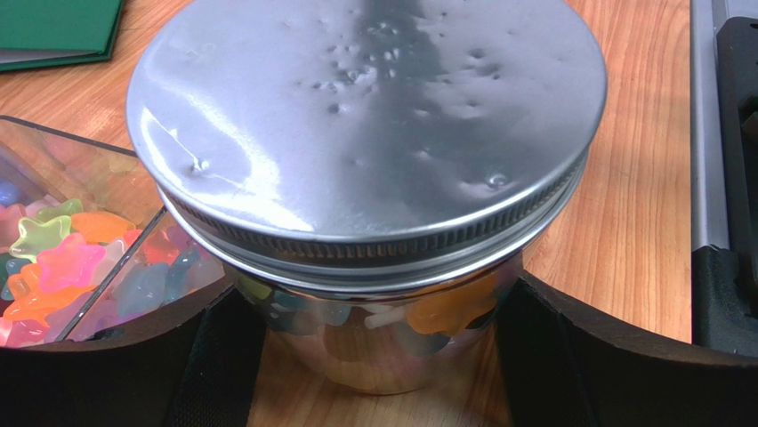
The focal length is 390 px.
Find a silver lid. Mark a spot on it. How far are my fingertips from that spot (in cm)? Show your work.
Where the fingertips would meet: at (382, 264), depth ≈ 14.9 cm
Silver lid: at (361, 131), depth ≈ 5.7 cm
Ahead = object depth - fingertip depth = 5.7 - 14.9 = -9.2 cm
Right of the fingertips ≈ -0.2 cm
Down from the fingertips ≈ -3.1 cm
Straight-line distance = √(ahead² + right² + down²) = √((-9.2)² + (-0.2)² + (-3.1)²) = 9.7 cm
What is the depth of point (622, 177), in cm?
17.9
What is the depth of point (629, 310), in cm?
14.4
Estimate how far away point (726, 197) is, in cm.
17.0
